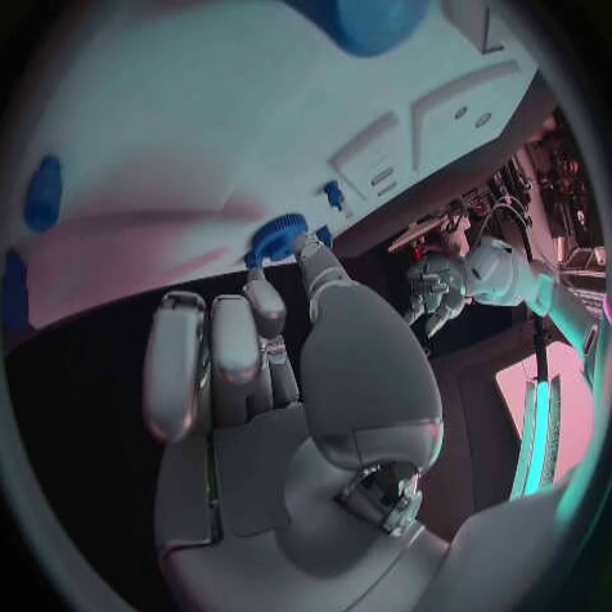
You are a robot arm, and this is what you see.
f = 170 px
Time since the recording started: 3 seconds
[request] Which has more distance from the camera: pixel 341,142 or the gear at pixel 275,237?
[reply] Checking the gear at pixel 275,237 against pixel 341,142, the farther from the camera turns out to be the gear at pixel 275,237.
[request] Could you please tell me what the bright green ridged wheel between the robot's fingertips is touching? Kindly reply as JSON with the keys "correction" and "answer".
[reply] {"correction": "The ridged wheel is blue, not bright green.", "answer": "It is against the pale panel."}
[request] How far is pixel 323,167 from where the picture was taken?
[reply] In camera coordinates, pixel 323,167 has a depth of 10.8 cm.
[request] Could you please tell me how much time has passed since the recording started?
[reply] 3 seconds
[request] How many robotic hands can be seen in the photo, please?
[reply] Two hands
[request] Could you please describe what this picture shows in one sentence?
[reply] A grey robotic hand, seen through a round fisheye view, reaches its fingers to a blue ridged part on a pale panel, while another robotic hand is visible in the background to the right.
